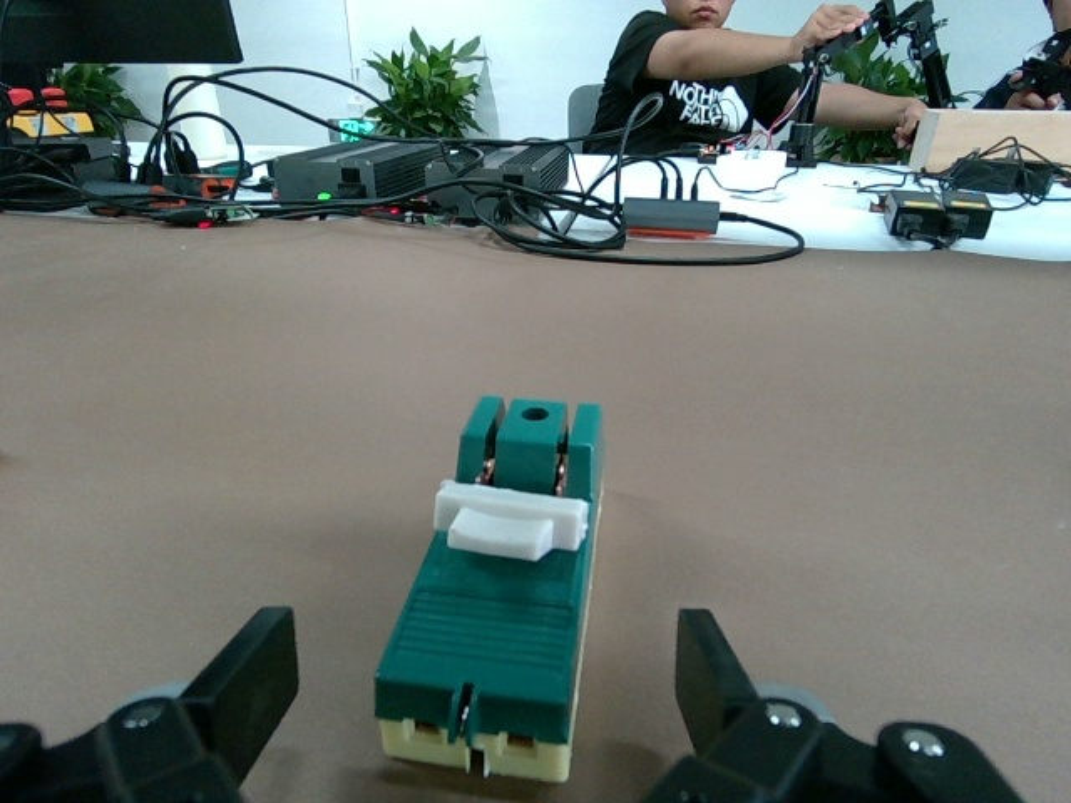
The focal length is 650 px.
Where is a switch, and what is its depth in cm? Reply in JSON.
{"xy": [494, 603], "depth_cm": 15.8}
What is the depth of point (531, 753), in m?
0.14
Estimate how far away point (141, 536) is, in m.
0.23
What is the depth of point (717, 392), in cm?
32.5
